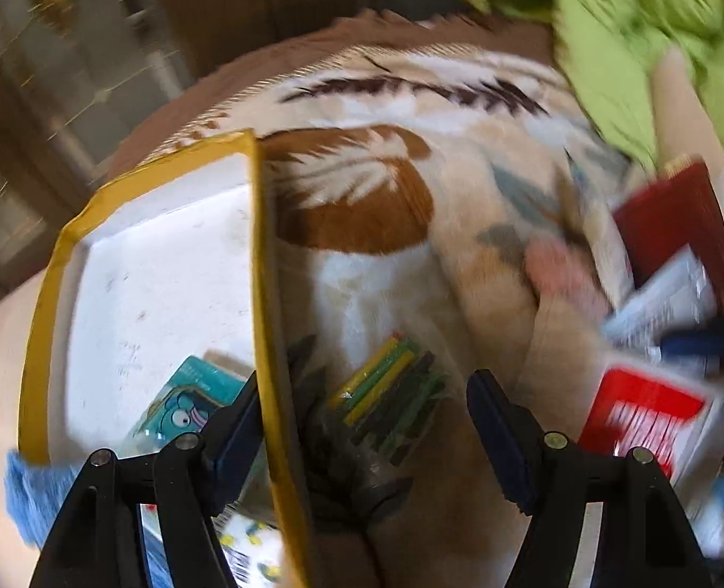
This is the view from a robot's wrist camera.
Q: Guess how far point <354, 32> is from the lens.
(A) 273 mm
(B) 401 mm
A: (A)
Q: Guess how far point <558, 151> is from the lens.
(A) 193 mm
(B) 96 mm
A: (A)
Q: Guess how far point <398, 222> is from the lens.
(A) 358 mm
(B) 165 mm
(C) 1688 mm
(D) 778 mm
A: (B)
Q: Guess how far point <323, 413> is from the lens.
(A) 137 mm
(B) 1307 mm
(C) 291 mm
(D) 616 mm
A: (A)
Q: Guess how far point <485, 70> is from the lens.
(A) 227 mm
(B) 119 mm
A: (A)
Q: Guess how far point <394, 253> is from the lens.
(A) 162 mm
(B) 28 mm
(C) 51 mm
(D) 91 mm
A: (A)
